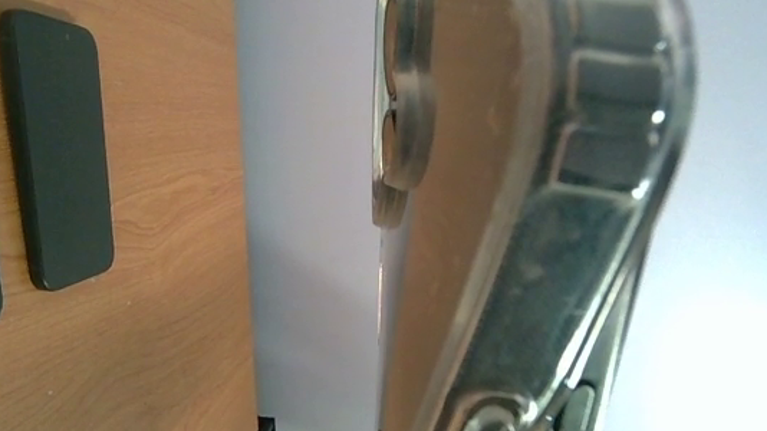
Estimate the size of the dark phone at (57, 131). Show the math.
Real size ~ 14.9 cm
Edge pixels: (43, 16), (77, 281)
Size in pixels = sqrt((77 - 43)**2 + (281 - 16)**2) = 267 px
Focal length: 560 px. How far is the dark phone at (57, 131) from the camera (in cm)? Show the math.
Distance = focal length * real size / size in pixels = 560 * 14.9 / 267 = 31.3 cm
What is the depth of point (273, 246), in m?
0.723
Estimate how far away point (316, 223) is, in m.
0.711
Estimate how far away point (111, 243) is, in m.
0.372
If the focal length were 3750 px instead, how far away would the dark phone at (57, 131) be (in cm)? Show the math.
Distance = focal length * real size / size in pixels = 3750 * 14.9 / 267 = 209.3 cm
